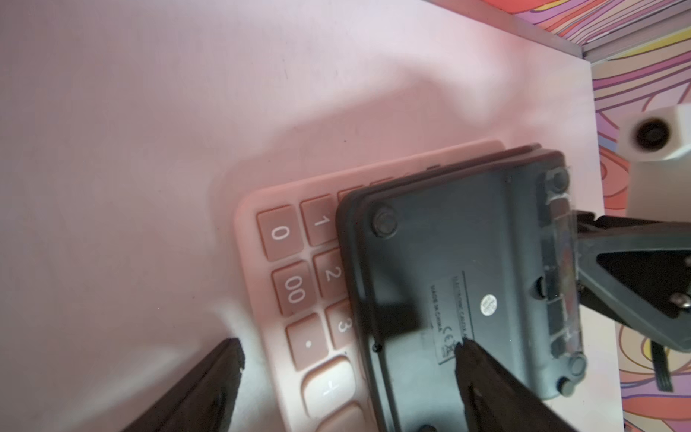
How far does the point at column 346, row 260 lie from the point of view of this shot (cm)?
~9.6 cm.
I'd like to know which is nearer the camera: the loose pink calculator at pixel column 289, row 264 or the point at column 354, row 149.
The loose pink calculator at pixel column 289, row 264.
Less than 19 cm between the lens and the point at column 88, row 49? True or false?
True.
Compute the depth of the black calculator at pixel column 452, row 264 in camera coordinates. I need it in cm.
~10.5 cm.
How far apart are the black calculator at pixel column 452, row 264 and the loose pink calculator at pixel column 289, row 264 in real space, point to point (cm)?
~6.7 cm.
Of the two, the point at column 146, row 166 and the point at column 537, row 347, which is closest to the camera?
The point at column 146, row 166.
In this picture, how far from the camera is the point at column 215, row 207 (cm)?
~9.8 cm.
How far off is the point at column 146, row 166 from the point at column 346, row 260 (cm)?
~7.6 cm.
